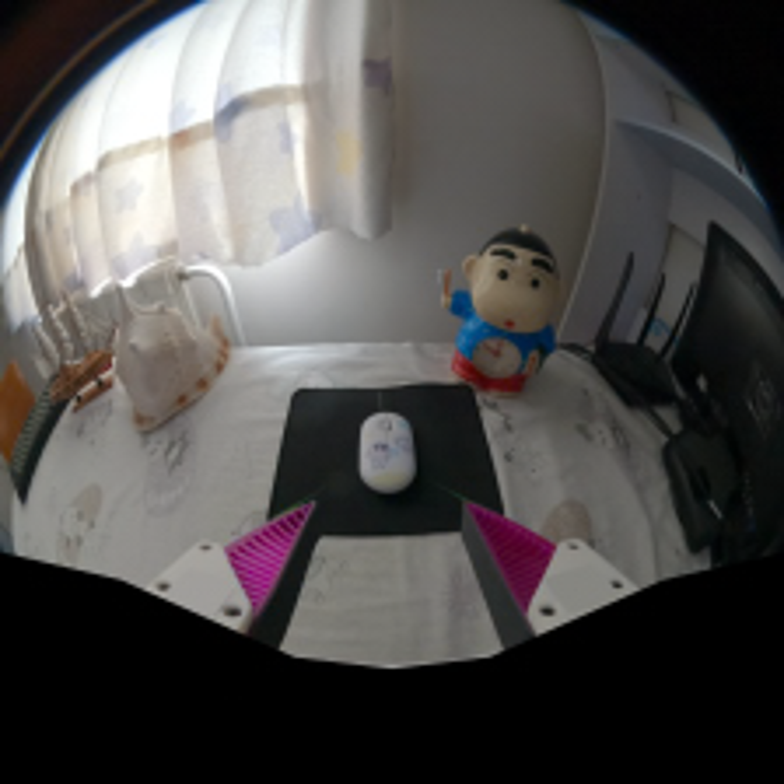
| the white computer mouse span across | 56 mm |
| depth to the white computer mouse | 331 mm |
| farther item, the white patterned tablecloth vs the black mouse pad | the white patterned tablecloth |
